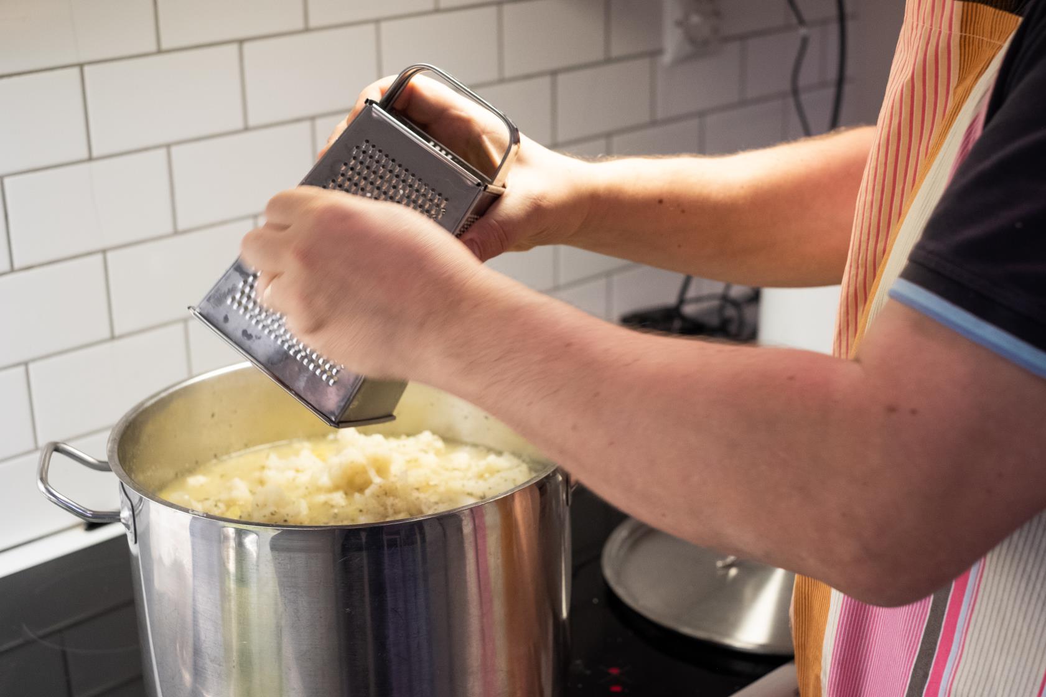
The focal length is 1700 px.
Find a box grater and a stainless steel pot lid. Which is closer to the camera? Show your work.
Box grater: pixel (378, 177), depth ≈ 107.2 cm
Stainless steel pot lid: pixel (699, 589), depth ≈ 142.2 cm
Comparison: 107.2 < 142.2
Answer: box grater
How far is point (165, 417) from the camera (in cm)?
119.1
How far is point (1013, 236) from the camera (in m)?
0.845
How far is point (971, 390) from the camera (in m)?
0.858
